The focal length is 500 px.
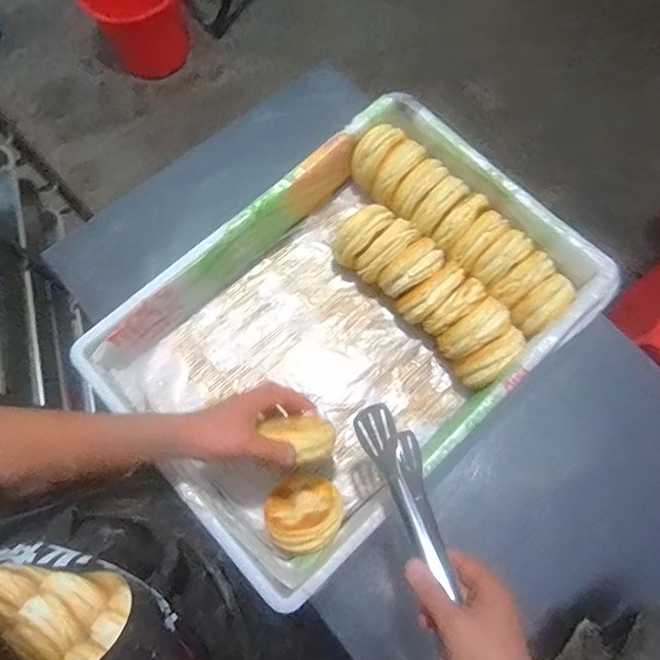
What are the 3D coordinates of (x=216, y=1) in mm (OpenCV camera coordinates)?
(-425, -1230, 1865)

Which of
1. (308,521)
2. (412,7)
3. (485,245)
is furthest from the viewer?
(412,7)

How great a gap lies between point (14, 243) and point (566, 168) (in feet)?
5.661

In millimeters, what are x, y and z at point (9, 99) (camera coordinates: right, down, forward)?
(-1204, -867, 1872)

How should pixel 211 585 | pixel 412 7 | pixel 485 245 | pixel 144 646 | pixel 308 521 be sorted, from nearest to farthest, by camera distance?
pixel 144 646, pixel 211 585, pixel 308 521, pixel 485 245, pixel 412 7

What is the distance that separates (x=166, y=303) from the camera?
26.78 inches

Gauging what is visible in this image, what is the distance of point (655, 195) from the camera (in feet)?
5.530

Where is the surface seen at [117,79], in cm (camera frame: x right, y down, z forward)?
(-82.2, -96.8, 192.9)

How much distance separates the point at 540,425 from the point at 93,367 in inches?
24.52

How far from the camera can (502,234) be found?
686mm

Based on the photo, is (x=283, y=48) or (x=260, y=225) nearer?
(x=260, y=225)

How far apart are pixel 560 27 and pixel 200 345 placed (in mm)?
2067

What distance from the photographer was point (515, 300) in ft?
2.233

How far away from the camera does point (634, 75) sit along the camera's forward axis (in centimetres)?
188.5

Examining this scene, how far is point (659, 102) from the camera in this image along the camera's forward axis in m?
1.814

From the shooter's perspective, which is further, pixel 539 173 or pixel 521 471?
pixel 539 173

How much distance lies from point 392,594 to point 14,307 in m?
0.769

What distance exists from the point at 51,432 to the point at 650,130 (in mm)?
2117

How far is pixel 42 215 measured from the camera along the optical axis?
44.16 inches

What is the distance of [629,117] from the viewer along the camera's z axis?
1.835 meters

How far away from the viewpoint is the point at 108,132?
1.899m

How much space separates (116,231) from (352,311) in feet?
1.368

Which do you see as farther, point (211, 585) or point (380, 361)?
point (380, 361)
